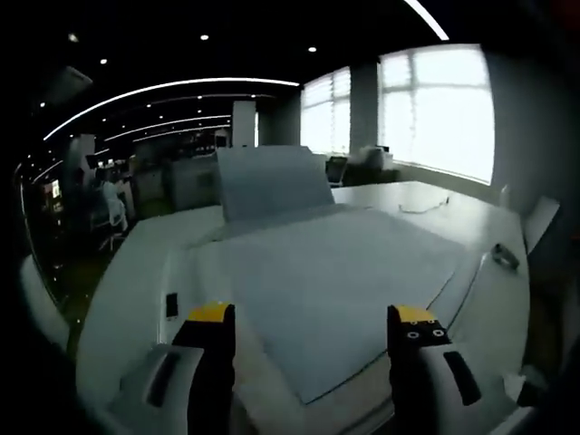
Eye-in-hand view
[request] What distance separates the white printer near (x=181, y=272) from the camera?
[reply] 0.18 m
[request] the camera and the surface at (x=172, y=131) more than 2.2 m apart? (Y/N)
[reply] Y
[request] From where this photo was taken, how far away is the surface at (x=260, y=171)?
[reply] 0.34 m
